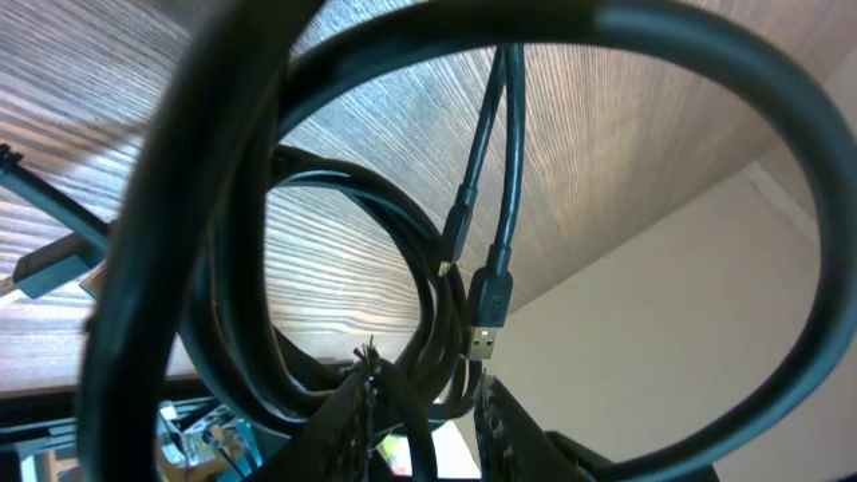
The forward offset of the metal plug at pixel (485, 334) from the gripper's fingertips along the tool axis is 5.8cm.
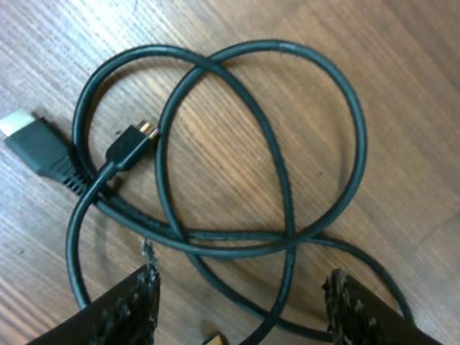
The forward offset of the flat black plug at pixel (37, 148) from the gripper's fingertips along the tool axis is 6.4cm.
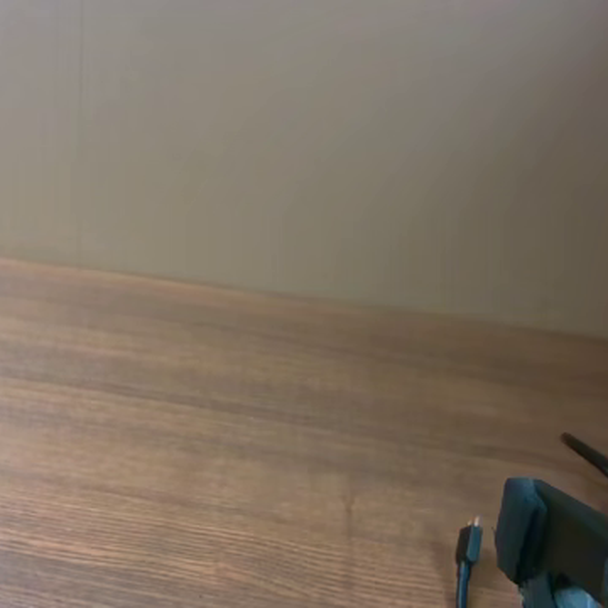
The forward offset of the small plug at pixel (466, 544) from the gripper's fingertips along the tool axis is 15.5cm.
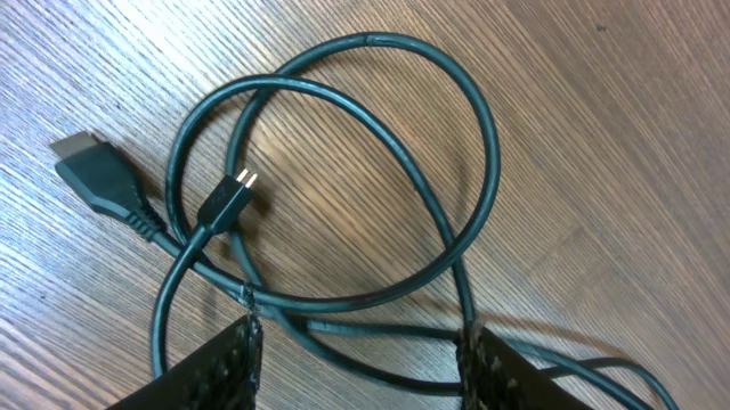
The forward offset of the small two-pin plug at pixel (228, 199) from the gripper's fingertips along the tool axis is 5.6cm.
